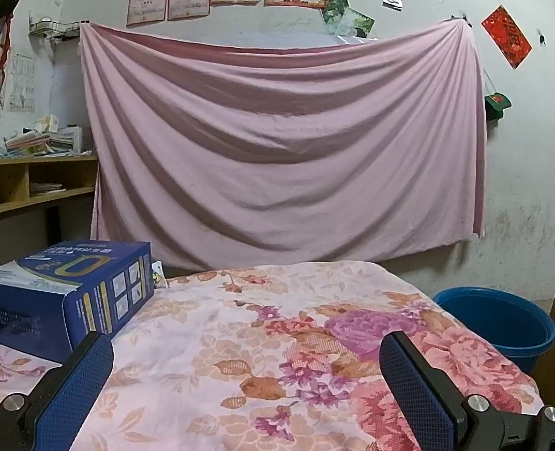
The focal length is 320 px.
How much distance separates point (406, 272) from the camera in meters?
1.44

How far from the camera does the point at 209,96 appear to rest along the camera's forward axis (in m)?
1.21

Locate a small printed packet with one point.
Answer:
(156,275)

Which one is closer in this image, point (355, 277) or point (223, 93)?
point (355, 277)

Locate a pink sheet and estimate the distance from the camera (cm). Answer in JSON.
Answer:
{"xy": [283, 143], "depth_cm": 125.0}

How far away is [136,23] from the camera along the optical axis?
1164 millimetres

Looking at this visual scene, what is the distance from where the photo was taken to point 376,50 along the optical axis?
1.22 m

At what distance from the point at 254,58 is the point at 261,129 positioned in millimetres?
305

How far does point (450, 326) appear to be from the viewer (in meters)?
0.33

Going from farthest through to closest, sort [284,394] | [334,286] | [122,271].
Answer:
[334,286], [122,271], [284,394]

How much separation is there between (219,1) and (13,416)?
1566mm

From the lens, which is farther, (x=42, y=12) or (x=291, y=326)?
(x=42, y=12)

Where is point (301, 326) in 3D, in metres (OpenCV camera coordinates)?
(0.027, 0.107, 0.326)

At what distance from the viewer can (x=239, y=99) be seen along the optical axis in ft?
4.01

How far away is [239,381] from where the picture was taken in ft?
0.76

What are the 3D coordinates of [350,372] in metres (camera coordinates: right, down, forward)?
(0.065, 0.123, 0.245)

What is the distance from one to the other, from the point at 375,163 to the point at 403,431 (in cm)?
124.6

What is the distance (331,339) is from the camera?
29.7 centimetres

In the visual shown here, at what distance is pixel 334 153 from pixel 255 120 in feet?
1.15

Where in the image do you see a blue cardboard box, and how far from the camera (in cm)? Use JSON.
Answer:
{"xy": [65, 293], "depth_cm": 20.6}
